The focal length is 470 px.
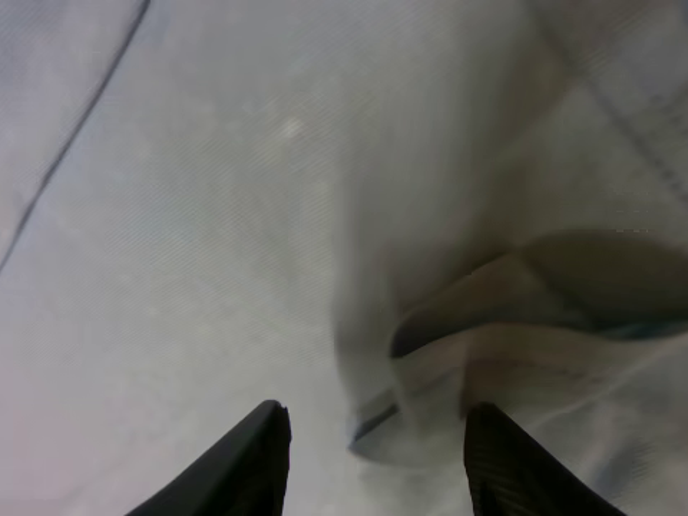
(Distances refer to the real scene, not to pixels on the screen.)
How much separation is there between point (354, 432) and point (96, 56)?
11.8 cm

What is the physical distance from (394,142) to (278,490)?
74mm

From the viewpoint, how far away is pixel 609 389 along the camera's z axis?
0.327ft

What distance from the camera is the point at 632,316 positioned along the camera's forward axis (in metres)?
0.095

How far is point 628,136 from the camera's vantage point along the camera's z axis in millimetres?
83

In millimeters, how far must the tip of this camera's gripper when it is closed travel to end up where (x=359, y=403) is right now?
35

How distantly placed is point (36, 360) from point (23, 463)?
6.3cm

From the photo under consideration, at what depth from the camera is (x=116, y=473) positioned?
182 millimetres

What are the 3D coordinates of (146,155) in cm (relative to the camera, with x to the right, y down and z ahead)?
(-5.0, -2.6, 12.1)

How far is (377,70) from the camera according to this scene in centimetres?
9.4

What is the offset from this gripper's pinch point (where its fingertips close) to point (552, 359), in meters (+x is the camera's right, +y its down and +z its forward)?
(0.040, -0.012, 0.005)

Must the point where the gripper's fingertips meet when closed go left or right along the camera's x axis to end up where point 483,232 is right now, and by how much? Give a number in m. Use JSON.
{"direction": "right", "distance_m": 0.024}

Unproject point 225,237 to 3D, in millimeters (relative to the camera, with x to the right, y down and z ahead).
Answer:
(-30, -5, 123)

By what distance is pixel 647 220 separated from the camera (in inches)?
3.43

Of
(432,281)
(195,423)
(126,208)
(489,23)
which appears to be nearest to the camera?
(489,23)

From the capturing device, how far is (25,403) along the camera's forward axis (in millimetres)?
183

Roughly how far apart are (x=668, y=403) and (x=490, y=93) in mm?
79

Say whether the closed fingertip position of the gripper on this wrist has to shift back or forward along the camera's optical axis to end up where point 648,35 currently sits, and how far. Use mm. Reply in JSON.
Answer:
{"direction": "back", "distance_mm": 19}

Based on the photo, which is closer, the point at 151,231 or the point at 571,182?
the point at 571,182

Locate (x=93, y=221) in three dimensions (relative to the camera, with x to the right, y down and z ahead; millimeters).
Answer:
(-70, -10, 135)

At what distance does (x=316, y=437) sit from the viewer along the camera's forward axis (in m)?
0.139

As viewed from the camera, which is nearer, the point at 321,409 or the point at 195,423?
the point at 321,409

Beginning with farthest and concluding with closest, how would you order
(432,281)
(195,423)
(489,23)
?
(195,423), (432,281), (489,23)

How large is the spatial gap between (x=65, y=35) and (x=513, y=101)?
106 mm

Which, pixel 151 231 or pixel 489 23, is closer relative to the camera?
pixel 489 23

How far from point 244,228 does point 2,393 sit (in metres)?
0.137

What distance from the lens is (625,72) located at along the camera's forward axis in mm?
79
